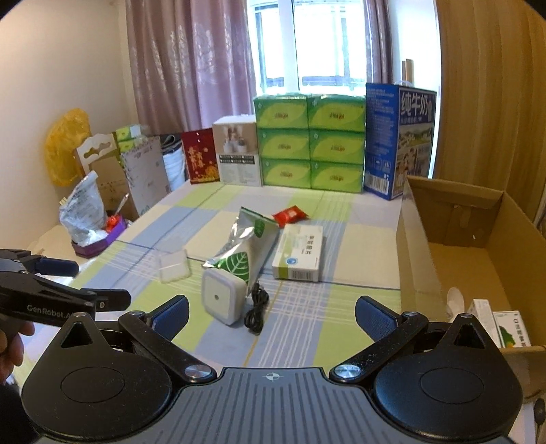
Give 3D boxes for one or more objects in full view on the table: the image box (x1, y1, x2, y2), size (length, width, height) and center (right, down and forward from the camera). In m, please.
1. black coiled cable: [244, 282, 269, 334], [0.075, 0.023, 0.018], [-0.021, 0.116, 0.336] m

